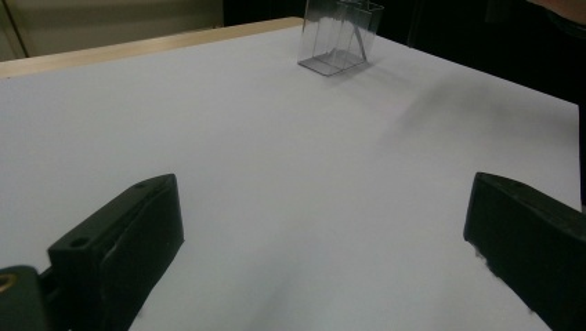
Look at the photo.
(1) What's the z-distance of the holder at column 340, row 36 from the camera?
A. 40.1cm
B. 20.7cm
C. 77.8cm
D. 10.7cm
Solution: A. 40.1cm
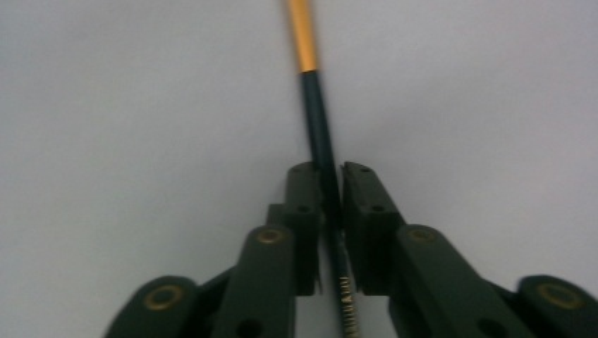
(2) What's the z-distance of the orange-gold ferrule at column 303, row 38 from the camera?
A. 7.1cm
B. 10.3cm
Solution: B. 10.3cm
